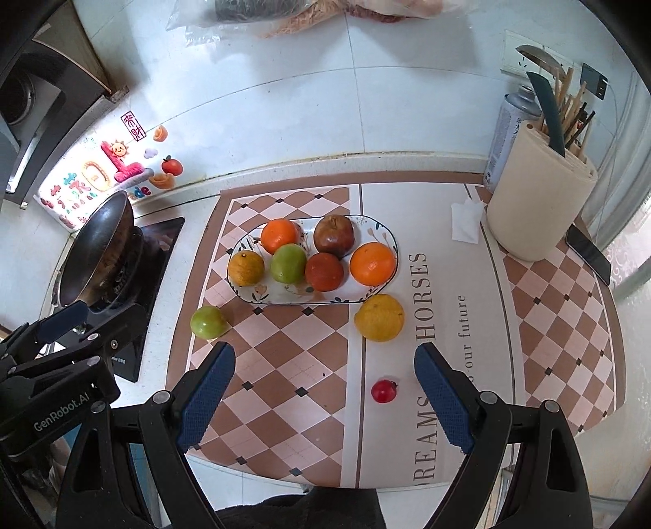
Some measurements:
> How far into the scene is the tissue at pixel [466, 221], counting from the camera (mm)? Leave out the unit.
380
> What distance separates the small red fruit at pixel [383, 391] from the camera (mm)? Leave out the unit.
281
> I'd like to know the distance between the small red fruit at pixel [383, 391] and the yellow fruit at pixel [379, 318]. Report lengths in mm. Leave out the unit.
93
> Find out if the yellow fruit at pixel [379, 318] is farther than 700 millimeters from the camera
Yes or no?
No.
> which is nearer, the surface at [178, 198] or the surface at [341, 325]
surface at [341, 325]
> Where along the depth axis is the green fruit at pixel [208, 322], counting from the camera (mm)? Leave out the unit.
349
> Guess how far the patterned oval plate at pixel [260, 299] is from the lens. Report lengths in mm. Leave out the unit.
376
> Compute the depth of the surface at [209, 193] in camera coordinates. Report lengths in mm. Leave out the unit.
558
